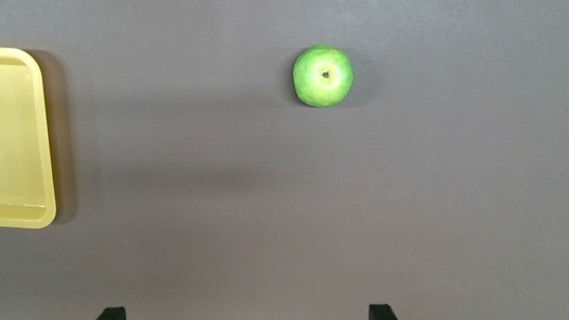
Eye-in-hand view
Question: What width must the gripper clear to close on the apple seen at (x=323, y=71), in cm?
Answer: Around 7.3 cm, I'd say.

